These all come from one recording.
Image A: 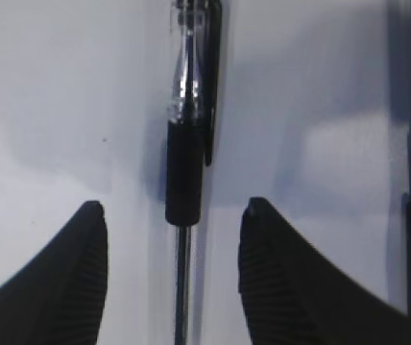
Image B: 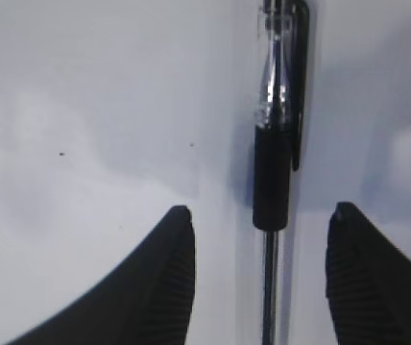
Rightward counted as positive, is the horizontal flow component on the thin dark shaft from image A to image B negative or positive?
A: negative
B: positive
B
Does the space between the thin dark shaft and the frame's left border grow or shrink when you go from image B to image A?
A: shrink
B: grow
A
